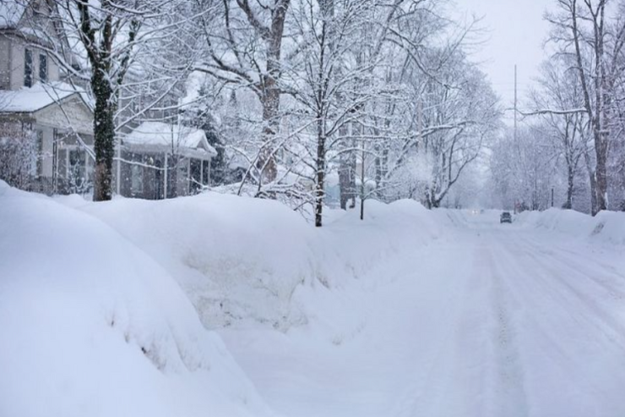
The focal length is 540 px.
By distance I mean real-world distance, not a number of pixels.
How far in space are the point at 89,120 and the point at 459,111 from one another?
24004 millimetres

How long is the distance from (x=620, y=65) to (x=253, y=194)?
24645mm

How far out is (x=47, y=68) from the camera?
24.8 m

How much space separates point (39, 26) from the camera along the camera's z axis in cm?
1002

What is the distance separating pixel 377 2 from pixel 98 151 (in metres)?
8.57

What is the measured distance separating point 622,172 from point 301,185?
29.8 metres

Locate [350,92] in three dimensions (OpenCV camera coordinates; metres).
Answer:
(0.97, -2.91, 13.45)

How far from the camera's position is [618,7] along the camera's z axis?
2819 centimetres

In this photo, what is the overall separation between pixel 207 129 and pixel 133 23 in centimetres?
2624

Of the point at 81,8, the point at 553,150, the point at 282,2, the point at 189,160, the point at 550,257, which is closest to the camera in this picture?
the point at 81,8

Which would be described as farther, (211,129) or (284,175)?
(211,129)

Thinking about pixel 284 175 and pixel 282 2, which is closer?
pixel 284 175

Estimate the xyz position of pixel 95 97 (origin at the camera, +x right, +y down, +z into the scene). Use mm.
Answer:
(-4066, -2069, 10008)

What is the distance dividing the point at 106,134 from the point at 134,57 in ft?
6.14

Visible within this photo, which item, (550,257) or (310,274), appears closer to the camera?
(310,274)

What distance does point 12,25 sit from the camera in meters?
12.0

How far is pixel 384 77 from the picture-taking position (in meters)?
17.5

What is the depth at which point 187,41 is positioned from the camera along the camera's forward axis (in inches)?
568

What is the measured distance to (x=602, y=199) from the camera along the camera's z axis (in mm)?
28938

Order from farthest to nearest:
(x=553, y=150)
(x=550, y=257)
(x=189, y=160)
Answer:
(x=553, y=150)
(x=189, y=160)
(x=550, y=257)

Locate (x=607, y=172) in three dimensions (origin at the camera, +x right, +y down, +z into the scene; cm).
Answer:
(2047, -252, 3712)

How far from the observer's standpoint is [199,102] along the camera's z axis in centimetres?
1986

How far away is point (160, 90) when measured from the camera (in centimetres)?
1349
